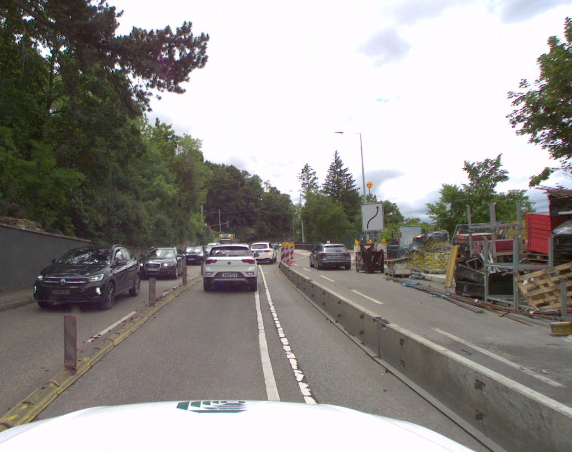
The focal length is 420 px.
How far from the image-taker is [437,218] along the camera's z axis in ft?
79.3

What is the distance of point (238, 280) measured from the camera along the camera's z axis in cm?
1271

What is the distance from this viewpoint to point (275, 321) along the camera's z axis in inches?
329

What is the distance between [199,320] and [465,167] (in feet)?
62.3

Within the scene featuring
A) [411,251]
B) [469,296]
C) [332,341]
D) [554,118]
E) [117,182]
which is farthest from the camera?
[117,182]

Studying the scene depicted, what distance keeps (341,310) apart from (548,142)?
11.4 m

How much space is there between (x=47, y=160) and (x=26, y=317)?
394 inches

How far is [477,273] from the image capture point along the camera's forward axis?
12.1 metres

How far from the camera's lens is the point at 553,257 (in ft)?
34.6

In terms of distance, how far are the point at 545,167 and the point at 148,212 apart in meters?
22.6

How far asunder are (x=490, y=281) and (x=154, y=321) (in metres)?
8.44

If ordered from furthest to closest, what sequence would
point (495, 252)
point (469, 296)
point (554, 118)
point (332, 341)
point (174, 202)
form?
point (174, 202) → point (554, 118) → point (495, 252) → point (469, 296) → point (332, 341)

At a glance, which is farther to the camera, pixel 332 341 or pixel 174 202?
pixel 174 202

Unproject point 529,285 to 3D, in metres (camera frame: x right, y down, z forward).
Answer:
(5.04, 1.29, 10.21)

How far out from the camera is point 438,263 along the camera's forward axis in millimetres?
17654

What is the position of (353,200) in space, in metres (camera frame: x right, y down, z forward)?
(11.24, -4.48, 81.36)

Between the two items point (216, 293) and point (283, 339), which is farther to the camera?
point (216, 293)

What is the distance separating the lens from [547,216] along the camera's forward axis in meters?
11.5

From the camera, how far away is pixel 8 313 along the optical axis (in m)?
8.20

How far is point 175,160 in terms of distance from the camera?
5030 centimetres

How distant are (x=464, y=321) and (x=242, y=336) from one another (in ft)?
14.2

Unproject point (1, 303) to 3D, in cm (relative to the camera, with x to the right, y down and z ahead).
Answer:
(-677, 180, 882)

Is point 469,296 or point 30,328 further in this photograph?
point 469,296
